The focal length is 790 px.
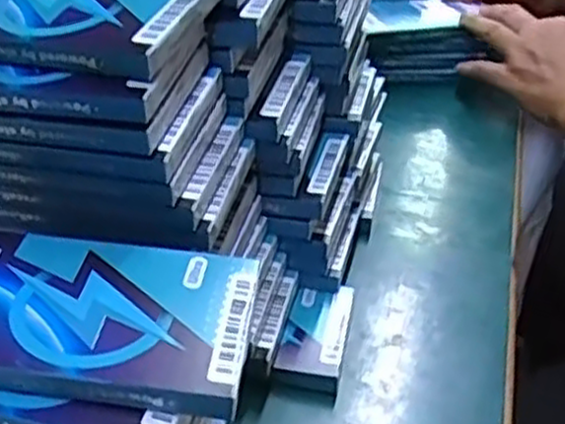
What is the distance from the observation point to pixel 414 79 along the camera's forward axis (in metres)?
0.742

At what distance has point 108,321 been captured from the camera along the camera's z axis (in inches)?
11.11

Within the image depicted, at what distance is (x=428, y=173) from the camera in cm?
61.6

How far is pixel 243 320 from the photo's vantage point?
29.0 centimetres

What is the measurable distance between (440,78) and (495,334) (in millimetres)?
337

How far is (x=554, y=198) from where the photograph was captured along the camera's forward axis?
72.7 centimetres

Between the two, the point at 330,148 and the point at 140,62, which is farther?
the point at 330,148

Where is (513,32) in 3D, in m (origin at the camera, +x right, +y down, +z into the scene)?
(0.190, -0.149, 0.692)

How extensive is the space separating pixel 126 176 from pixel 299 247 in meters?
0.147

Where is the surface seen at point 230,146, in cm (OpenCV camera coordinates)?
(-2.6, -3.2, 38.5)

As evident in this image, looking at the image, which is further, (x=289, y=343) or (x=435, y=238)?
(x=435, y=238)

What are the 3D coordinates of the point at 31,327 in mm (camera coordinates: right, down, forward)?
(-91, 42, 276)

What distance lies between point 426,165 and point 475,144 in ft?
0.245

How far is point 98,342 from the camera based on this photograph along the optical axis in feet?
0.897

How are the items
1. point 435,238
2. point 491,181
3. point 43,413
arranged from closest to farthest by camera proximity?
point 43,413 → point 435,238 → point 491,181

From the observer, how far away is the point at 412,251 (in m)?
0.531

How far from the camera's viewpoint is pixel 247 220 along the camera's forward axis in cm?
41.8

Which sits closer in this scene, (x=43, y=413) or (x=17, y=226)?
(x=43, y=413)

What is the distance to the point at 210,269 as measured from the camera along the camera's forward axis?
1.033 ft

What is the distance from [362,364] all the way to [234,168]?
0.446 ft

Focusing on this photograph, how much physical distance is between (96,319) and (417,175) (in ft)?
1.242

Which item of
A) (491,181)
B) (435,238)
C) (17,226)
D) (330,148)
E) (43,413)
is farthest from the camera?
(491,181)

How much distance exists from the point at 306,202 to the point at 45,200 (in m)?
0.145
